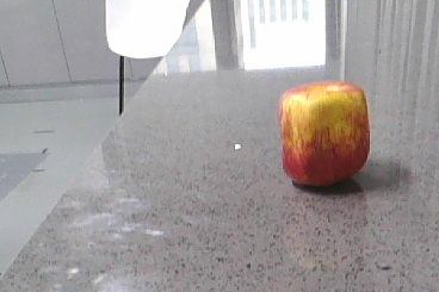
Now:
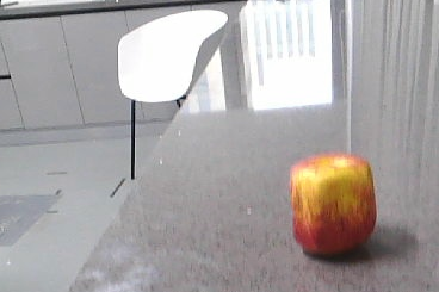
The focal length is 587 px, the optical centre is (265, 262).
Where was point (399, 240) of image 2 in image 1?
[391, 173]
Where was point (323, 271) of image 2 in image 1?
[313, 201]
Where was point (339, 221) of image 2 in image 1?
[330, 148]
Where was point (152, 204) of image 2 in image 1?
[135, 139]
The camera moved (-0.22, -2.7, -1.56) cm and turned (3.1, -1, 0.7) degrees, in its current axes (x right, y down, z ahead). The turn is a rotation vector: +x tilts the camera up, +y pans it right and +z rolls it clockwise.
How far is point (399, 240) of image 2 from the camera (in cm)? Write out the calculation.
In image 1: (391, 173)
Lens distortion: small
Without the rotation = (391, 173) rotated by (-3.1, 1, -0.7) degrees = (400, 203)
Disparity in y = 203 - 240 = -37 px
Pixels from centre = 203 - 262 = -59 px
Depth = (focal length * move down - pixels from centre * move ahead) / disparity = (587 * (-2.7) - (-59) * (-1.56)) / (-37) = (-1584.9 - 92.04) / (-37) = -1676.94 / (-37) = 45.3 cm
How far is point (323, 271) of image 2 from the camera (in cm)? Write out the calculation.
In image 1: (313, 201)
Lens distortion: small
Without the rotation = (313, 201) rotated by (-3.1, 1, -0.7) degrees = (323, 232)
Disparity in y = 232 - 271 = -39 px
Pixels from centre = 232 - 262 = -30 px
Depth = (focal length * move down - pixels from centre * move ahead) / disparity = (587 * (-2.7) - (-30) * (-1.56)) / (-39) = (-1584.9 - 46.8) / (-39) = -1631.7 / (-39) = 41.8 cm
